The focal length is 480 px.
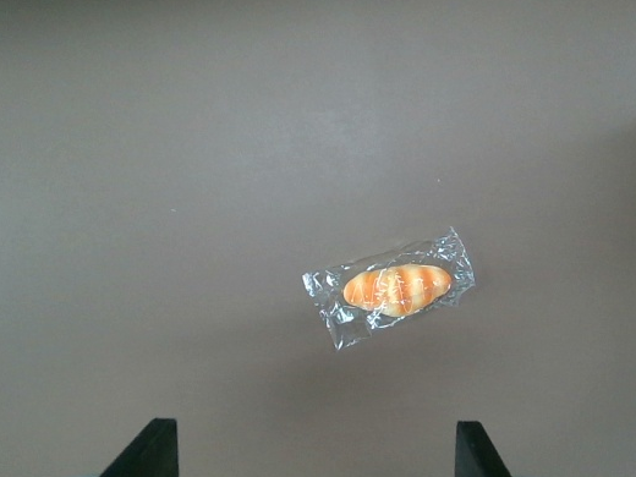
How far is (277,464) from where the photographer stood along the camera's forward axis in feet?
2.02

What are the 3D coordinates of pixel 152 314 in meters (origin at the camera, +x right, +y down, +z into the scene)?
(-0.210, 0.098, 0.614)

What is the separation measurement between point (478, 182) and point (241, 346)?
0.37m

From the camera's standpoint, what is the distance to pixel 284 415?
612 millimetres

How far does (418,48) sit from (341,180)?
0.626 feet

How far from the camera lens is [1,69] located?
61.1cm

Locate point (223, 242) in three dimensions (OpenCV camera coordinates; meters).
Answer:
(-0.119, 0.006, 0.609)

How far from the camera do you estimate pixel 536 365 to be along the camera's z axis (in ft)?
1.96

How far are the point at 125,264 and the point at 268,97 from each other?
10.92 inches

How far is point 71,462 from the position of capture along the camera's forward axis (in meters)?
0.62

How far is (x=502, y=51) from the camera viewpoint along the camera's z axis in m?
0.59

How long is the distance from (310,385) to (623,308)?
0.42m

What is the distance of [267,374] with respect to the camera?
2.004ft

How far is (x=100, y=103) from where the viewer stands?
1.995 ft

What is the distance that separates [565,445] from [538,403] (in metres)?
0.07

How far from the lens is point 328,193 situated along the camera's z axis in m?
0.60

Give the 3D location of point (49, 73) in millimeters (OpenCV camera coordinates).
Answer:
(-329, -202, 609)

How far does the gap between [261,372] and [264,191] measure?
23.2 cm
